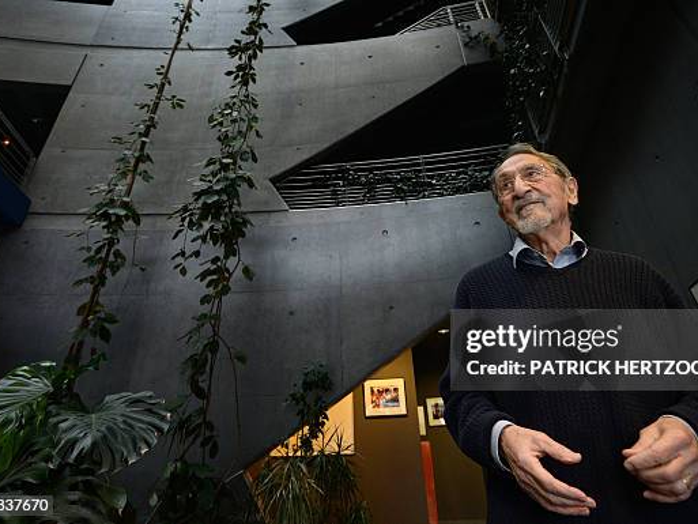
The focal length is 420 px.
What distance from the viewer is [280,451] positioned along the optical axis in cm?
450

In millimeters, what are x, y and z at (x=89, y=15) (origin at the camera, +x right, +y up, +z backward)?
(-4264, 4062, -7249)

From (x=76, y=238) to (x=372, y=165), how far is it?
3.80 metres

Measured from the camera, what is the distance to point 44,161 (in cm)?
573

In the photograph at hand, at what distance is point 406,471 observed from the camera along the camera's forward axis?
536cm

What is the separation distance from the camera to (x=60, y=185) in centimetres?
555

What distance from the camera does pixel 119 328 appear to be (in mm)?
4704

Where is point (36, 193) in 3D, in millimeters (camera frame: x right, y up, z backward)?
(-3851, 841, -5476)

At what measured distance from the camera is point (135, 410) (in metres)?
2.72

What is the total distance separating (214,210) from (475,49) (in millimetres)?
5226

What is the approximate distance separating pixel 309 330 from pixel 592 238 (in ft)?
10.4

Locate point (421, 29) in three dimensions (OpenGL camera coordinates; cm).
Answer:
(136, 436, -783)

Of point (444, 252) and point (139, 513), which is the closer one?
point (139, 513)

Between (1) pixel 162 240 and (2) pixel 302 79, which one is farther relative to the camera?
(2) pixel 302 79

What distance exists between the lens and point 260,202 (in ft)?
18.1

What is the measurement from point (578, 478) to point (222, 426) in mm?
4032

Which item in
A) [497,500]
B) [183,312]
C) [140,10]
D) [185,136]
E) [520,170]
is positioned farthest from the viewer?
[140,10]

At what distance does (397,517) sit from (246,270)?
361cm

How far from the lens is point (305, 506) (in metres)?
3.55

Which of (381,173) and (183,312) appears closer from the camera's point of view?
(183,312)

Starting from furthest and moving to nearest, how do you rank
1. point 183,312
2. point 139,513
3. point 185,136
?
point 185,136 > point 183,312 > point 139,513

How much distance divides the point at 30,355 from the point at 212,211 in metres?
2.54

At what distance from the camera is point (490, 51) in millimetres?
6510
